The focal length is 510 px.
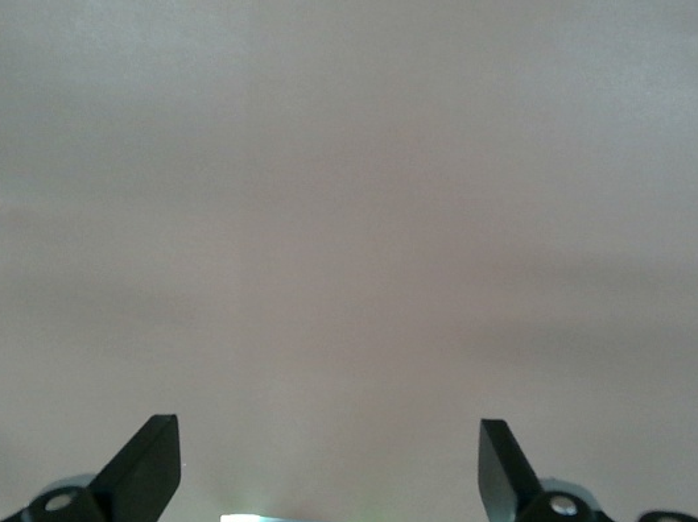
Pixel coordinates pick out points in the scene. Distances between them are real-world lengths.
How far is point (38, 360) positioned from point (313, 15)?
0.52 metres

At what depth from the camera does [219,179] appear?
0.56m

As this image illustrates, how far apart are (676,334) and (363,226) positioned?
0.39m

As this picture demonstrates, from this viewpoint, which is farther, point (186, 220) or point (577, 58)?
point (186, 220)

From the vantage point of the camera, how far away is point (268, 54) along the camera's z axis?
52.8cm

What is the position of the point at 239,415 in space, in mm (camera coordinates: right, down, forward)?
(-135, 192, 643)

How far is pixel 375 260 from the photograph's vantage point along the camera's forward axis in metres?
0.58

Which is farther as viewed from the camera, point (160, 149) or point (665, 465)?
point (665, 465)

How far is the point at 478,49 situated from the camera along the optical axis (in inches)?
20.25

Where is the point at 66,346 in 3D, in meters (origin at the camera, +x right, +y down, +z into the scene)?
(-0.341, 0.103, 0.630)

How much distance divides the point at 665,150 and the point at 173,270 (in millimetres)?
562

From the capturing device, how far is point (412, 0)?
0.51m

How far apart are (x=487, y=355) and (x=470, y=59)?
33.4 centimetres

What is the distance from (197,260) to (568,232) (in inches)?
16.55

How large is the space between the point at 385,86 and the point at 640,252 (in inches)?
13.37

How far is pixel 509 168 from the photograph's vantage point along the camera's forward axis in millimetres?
544

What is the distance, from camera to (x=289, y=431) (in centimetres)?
64.4

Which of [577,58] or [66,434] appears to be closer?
[577,58]

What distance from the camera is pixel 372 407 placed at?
0.63m

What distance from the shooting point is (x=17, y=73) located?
54.8 centimetres

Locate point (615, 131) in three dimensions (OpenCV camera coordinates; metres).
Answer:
(0.285, -0.139, 0.527)

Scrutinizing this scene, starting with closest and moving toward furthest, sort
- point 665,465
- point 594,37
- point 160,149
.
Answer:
1. point 594,37
2. point 160,149
3. point 665,465

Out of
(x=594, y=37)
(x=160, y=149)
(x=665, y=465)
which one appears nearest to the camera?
(x=594, y=37)
